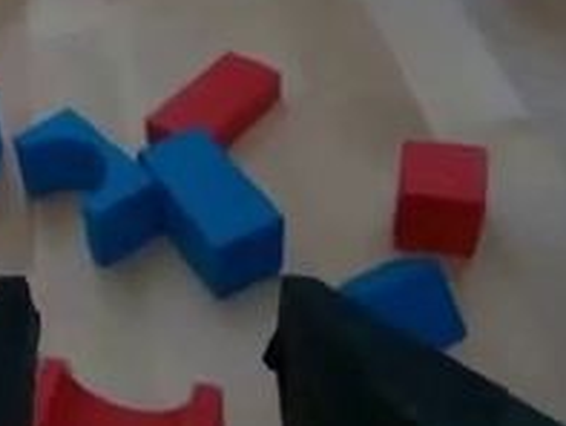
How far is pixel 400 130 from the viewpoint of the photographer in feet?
1.39

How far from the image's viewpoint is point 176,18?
1.586 feet

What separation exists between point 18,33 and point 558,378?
30.0 centimetres

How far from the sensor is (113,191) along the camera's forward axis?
0.35 metres

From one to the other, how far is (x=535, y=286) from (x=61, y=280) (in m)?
0.17

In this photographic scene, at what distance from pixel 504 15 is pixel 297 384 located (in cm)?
41.6

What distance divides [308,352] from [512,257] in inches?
11.59

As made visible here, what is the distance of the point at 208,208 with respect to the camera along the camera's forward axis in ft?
1.14

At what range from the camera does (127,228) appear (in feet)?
1.18

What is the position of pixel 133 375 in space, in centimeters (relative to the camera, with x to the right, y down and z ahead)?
(-5.3, 5.7, 33.0)

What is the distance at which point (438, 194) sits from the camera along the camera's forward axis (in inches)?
14.06

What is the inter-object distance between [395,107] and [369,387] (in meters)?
0.36

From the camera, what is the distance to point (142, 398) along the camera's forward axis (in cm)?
32.4

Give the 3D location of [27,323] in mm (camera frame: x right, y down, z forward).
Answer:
(-25, 11, 91)

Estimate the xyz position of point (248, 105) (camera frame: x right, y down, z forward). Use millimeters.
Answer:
(-16, -47, 415)

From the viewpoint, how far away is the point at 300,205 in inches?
15.39

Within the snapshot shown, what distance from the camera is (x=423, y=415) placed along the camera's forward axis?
0.08m
